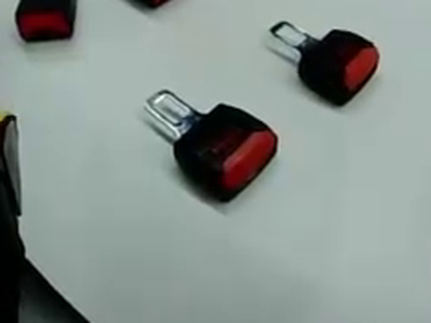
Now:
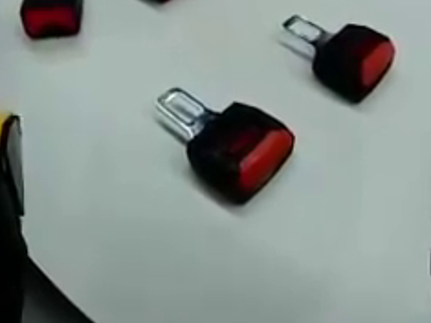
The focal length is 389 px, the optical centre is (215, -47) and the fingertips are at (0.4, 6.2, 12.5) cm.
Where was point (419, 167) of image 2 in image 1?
[402, 169]
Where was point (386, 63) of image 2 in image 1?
[370, 67]
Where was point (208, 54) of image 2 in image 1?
[197, 58]
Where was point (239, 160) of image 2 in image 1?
[223, 160]
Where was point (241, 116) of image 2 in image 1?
[225, 117]
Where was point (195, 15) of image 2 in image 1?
[185, 21]
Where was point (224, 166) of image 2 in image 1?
[209, 165]
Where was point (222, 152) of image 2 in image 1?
[206, 151]
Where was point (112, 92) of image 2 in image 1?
[104, 94]
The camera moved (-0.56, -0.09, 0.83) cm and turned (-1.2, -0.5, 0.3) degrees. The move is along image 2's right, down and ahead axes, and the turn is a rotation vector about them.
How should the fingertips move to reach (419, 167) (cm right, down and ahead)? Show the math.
Match in image 1: (402, 169)
Lens distortion: too large to triangulate
Depth by eye ≈ 18.9 cm
Right of the camera ≈ 12.6 cm
Down from the camera ≈ 13.2 cm
From the fingertips = (right, down, depth) - fingertips = (12.6, 13.2, 18.9) - (0.4, 6.2, 12.5) = (12.2, 7.0, 6.4) cm
Between the fingers? no
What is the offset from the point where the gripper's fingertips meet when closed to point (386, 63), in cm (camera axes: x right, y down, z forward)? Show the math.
Match in image 1: (370, 67)
Lens distortion: too large to triangulate
Depth by eye ≈ 25.2 cm
Right of the camera ≈ 12.2 cm
Down from the camera ≈ 7.8 cm
From the fingertips = (right, down, depth) - fingertips = (12.2, 7.8, 25.2) - (0.4, 6.2, 12.5) = (11.8, 1.6, 12.7) cm
Between the fingers? no
